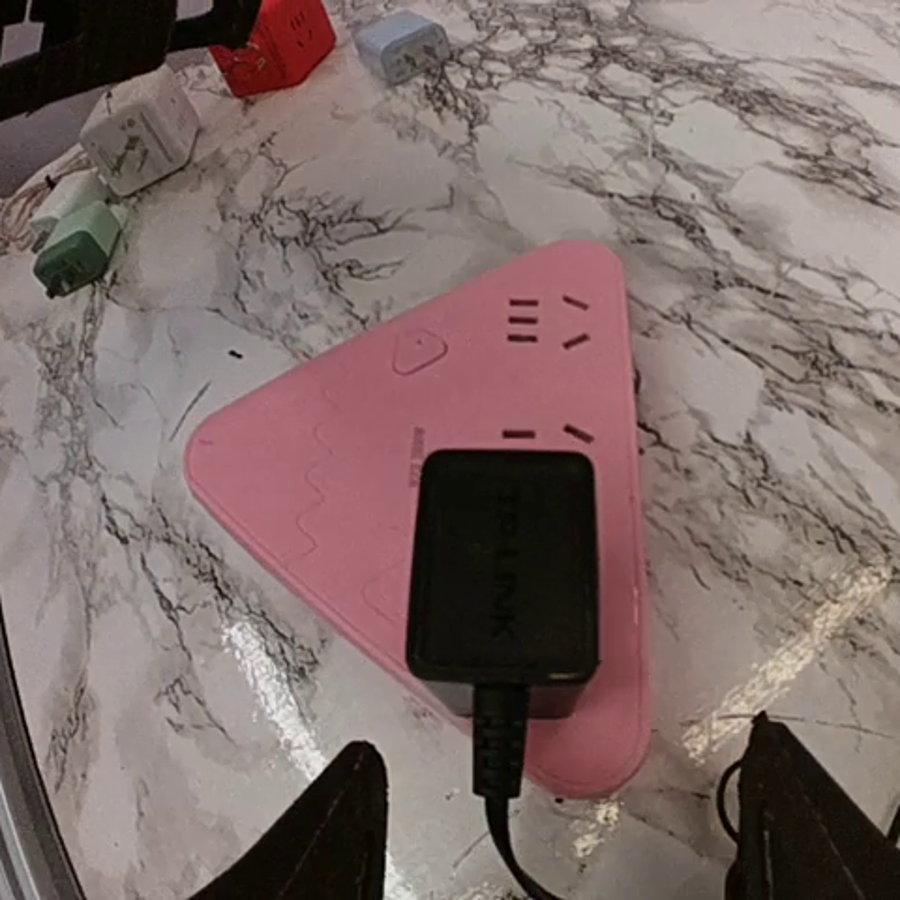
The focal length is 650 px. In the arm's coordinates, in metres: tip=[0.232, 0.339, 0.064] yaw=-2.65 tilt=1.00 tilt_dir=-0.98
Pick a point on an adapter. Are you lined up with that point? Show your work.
Adapter: at (505, 567)
Going straight down, the gripper lands at: (553, 773)
Error right in the picture ≈ -0.002 m
Error up in the picture ≈ 0.027 m
Picture right, in the arm's axes = (cos(yaw), sin(yaw)) = (cos(-2.65), sin(-2.65)) = (-0.882, -0.472)
Picture up, in the arm's axes = (-sin(yaw), cos(yaw)) = (0.472, -0.882)
Move = error right · picture right + error up · picture up = -0.002 · (-0.882, -0.472) + 0.027 · (0.472, -0.882) = (0.015, -0.023) m
New position = tip + move = (0.232, 0.339) + (0.015, -0.023) = (0.247, 0.316) m
Length of the move = √(0.015² + (-0.023)²) = 0.027 m
Lined up (within 0.02 m)? 0.027 ≥ 0.02, so no
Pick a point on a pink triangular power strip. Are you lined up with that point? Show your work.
Pink triangular power strip: at (512, 360)
Going straight down, the gripper lands at: (553, 773)
Error right in the picture ≈ -0.012 m
Error up in the picture ≈ 0.100 m
Picture right, in the arm's axes = (cos(yaw), sin(yaw)) = (cos(-2.65), sin(-2.65)) = (-0.882, -0.472)
Picture up, in the arm's axes = (-sin(yaw), cos(yaw)) = (0.472, -0.882)
Move = error right · picture right + error up · picture up = -0.012 · (-0.882, -0.472) + 0.100 · (0.472, -0.882) = (0.058, -0.083) m
New position = tip + move = (0.232, 0.339) + (0.058, -0.083) = (0.290, 0.256) m
Length of the move = √(0.058² + (-0.083)²) = 0.101 m
Lined up (within 0.02 m)? 0.101 ≥ 0.02, so no
